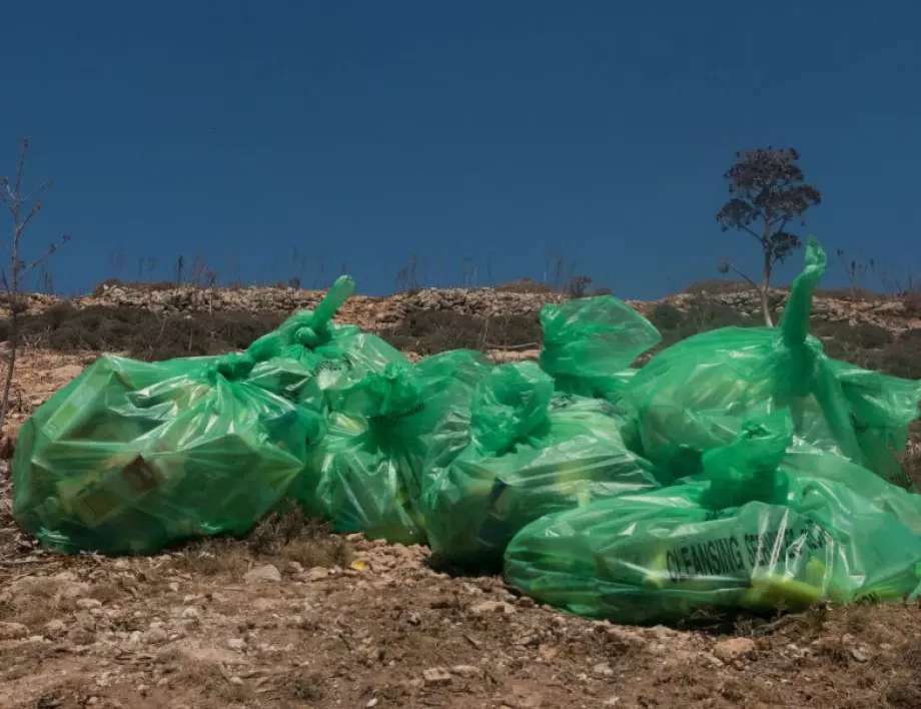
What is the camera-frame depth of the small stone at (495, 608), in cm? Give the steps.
Opposite edges: (469, 609), (514, 607)
Real span parallel to the image plane ≈ 12.3 cm
Apparent span = √((514 - 469)² + (609 - 607)²) = 45 px
Focal length ≈ 960 px
Distance = focal length · real span / apparent span = 960 · 12.3 / 45 = 262.4 cm
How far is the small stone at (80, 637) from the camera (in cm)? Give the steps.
Opposite edges: (67, 636), (95, 636)
Real span parallel to the image plane ≈ 7.3 cm
Apparent span = 95 - 67 = 28 px
Distance = focal length · real span / apparent span = 960 · 7.3 / 28 = 250.3 cm
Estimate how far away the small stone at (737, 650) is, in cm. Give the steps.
Opposite edges: (714, 654), (754, 641)
Real span parallel to the image plane ≈ 10.1 cm
Apparent span = √((754 - 714)² + (654 - 641)²) = 42 px
Distance = focal length · real span / apparent span = 960 · 10.1 / 42 = 230.9 cm
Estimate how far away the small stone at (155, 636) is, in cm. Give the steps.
Opposite edges: (141, 637), (168, 637)
Real span parallel to the image plane ≈ 7.0 cm
Apparent span = 168 - 141 = 27 px
Distance = focal length · real span / apparent span = 960 · 7.0 / 27 = 248.9 cm
